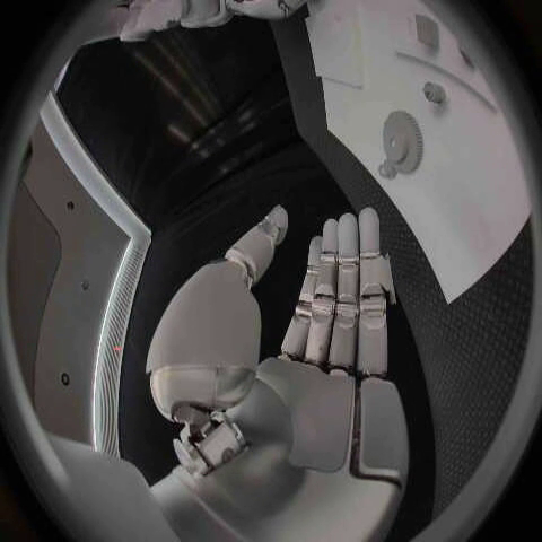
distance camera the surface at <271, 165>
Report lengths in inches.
43.2
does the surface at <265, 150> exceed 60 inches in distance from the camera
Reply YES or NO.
NO
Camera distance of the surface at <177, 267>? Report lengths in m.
1.093
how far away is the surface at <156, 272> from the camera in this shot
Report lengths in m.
1.194
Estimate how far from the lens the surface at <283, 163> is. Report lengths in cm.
106.0
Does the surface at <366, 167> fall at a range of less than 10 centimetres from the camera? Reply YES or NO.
NO
